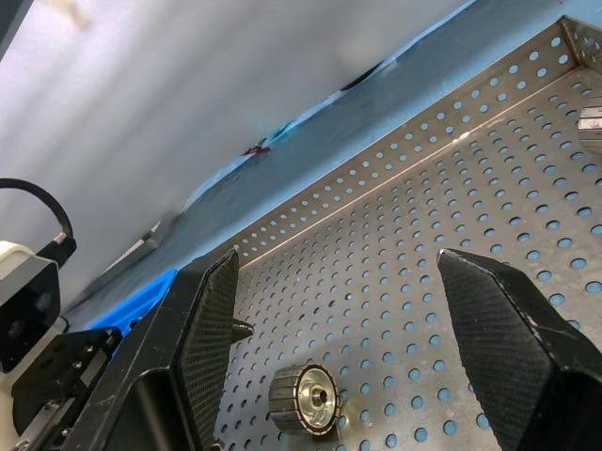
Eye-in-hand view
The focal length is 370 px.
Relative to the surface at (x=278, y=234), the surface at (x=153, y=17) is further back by 208 mm.
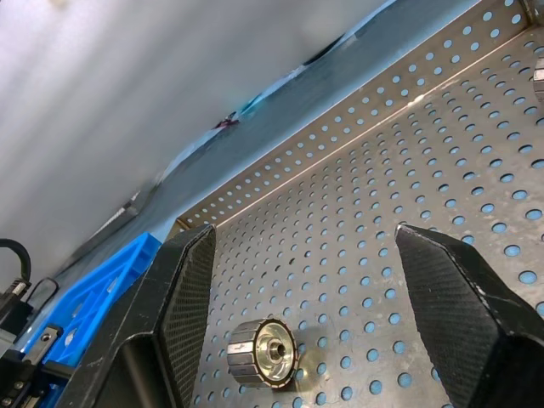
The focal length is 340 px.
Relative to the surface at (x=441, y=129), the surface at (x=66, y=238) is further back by 778 mm.
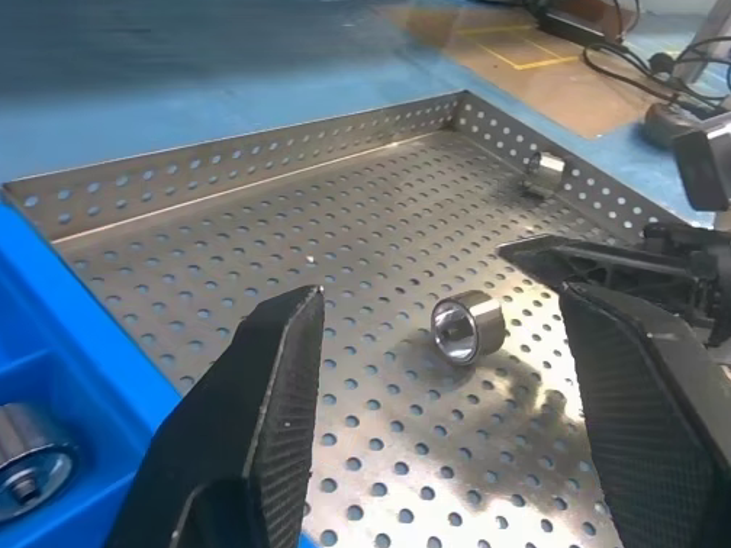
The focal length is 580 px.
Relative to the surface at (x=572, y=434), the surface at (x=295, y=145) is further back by 102 mm.
